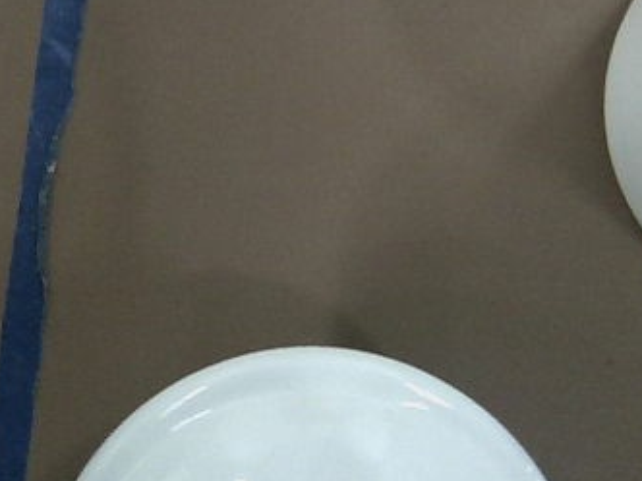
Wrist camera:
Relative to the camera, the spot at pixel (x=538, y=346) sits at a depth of 22.0 cm.
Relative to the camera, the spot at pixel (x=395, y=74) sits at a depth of 21.6 cm.
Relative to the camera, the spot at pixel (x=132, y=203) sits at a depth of 20.8 cm.
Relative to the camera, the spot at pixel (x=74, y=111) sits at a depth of 20.6 cm.
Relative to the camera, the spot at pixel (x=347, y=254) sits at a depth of 21.4 cm.
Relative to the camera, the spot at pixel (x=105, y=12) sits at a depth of 20.7 cm.
